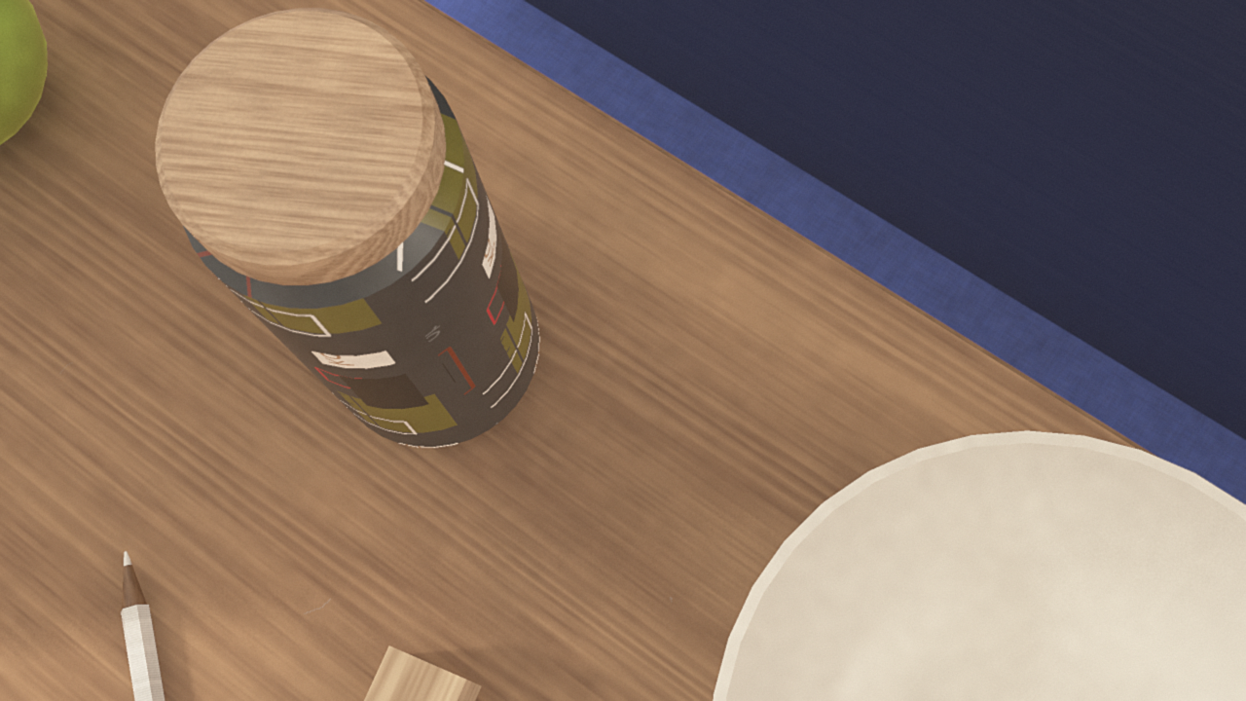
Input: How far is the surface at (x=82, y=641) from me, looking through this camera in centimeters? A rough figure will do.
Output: 39 centimeters
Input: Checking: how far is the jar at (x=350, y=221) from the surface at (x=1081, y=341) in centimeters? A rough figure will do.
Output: 86 centimeters
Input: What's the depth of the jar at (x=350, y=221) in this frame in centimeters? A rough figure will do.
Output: 27 centimeters
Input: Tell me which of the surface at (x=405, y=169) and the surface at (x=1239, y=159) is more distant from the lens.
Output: the surface at (x=1239, y=159)
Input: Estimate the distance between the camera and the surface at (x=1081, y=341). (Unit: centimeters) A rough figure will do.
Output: 103 centimeters
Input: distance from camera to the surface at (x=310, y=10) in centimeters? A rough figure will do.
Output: 28 centimeters
